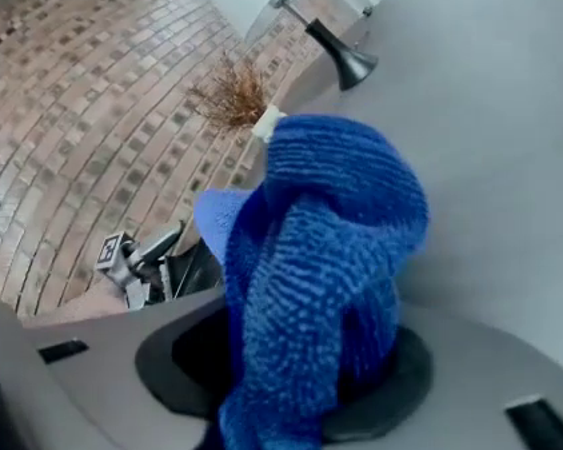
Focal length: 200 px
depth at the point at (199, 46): 0.64 metres.
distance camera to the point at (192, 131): 0.64 metres.
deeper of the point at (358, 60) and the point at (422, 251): The point at (358, 60).
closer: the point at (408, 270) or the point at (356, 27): The point at (408, 270).
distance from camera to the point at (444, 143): 0.13 metres.
